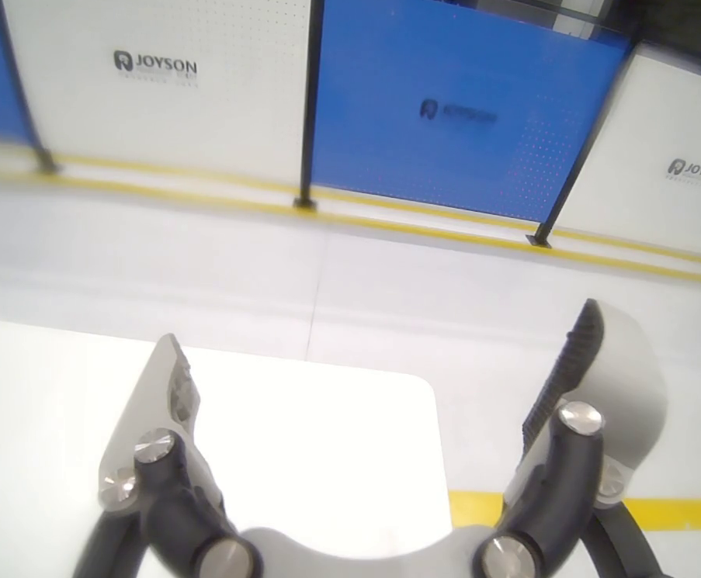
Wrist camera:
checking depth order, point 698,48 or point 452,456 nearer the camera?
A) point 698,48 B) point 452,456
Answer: B
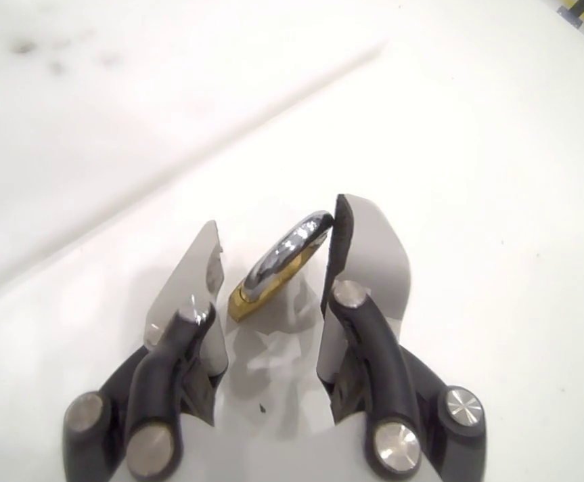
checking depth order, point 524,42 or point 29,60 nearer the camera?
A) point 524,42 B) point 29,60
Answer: B
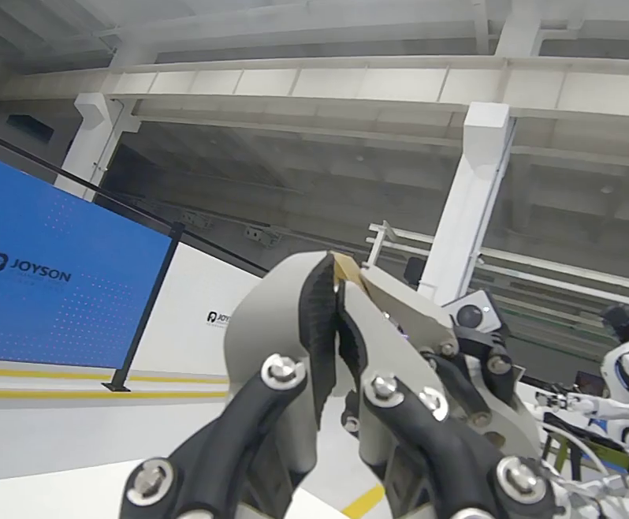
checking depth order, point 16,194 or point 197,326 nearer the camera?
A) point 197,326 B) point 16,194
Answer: B
